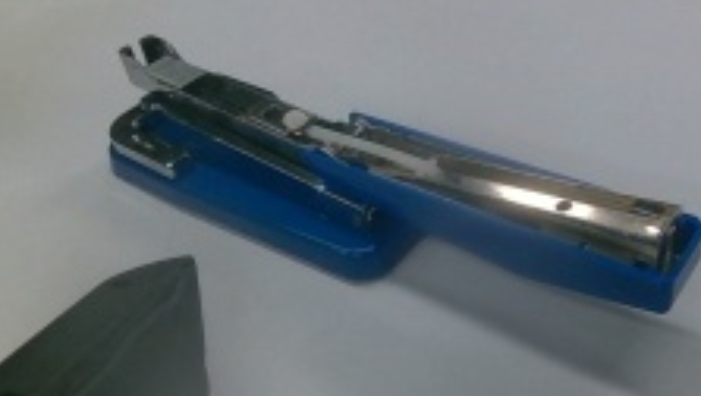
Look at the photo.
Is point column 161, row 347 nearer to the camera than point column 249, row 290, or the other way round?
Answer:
point column 161, row 347
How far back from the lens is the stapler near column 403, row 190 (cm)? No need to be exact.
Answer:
19 cm
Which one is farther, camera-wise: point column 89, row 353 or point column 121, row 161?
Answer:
point column 121, row 161
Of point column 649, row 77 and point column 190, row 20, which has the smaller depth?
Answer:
point column 649, row 77
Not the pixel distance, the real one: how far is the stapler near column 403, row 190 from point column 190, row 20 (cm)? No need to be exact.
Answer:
23 cm
